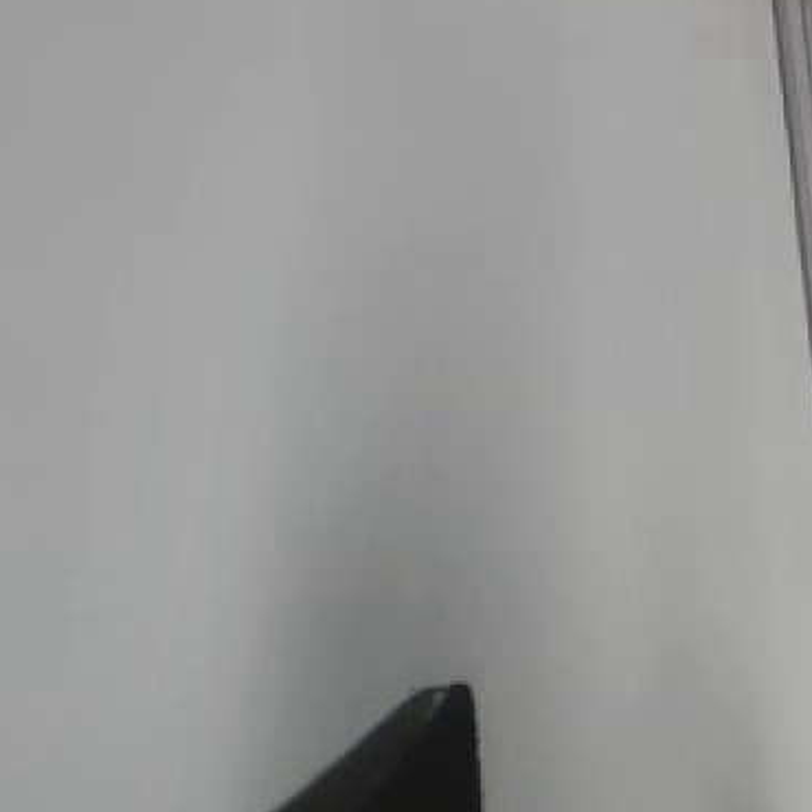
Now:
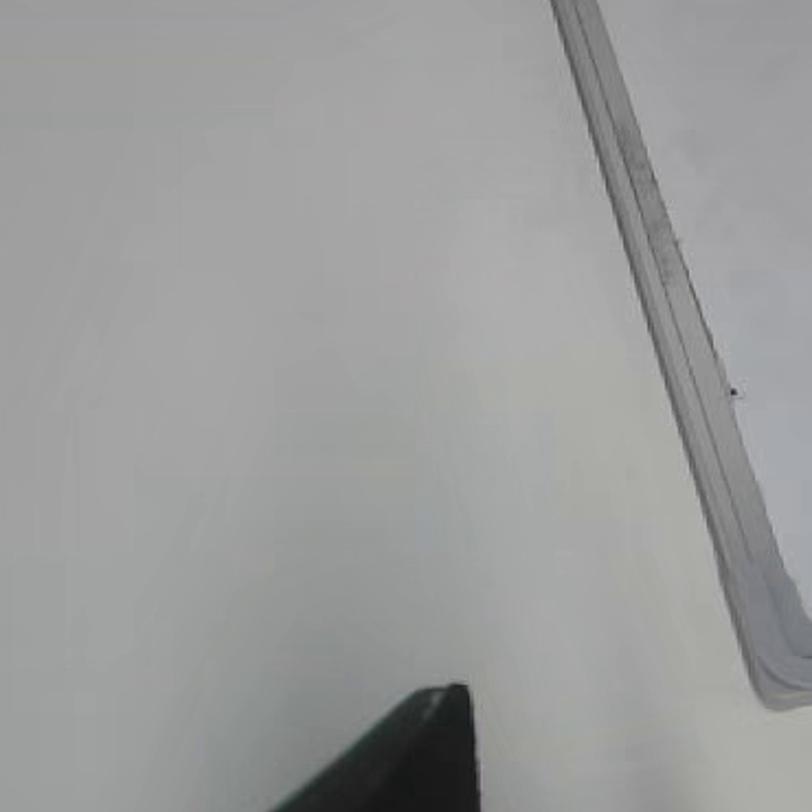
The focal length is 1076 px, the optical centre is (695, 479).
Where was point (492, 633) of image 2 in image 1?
[591, 502]
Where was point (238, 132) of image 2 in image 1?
out of view
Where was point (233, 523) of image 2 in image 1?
[353, 344]
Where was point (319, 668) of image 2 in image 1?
[422, 507]
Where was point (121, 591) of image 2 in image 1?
[241, 395]
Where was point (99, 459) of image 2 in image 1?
[227, 253]
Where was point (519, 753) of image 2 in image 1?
[602, 626]
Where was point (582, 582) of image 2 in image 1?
[686, 466]
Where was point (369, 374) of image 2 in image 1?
[501, 204]
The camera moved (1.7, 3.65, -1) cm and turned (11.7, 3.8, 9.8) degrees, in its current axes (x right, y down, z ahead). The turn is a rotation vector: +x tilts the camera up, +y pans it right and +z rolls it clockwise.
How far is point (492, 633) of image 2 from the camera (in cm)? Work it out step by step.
Same point in image 1: (591, 502)
Lens distortion: small
Without the rotation = (591, 502) rotated by (-11.7, -3.8, -9.8) degrees = (540, 751)
Disparity in y = 751 - 633 = 118 px
Pixels from centre = 751 - 479 = 272 px
Depth = (focal length · move down - pixels from centre · move ahead) / disparity = (1076 · 3.65 - 272 · (-1)) / 118 = (3927.4 - (-272)) / 118 = 4199.4 / 118 = 35.6 cm
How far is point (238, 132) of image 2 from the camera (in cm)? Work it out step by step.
Same point in image 1: out of view, so can't triangulate
Depth by eye ≈ 47.1 cm
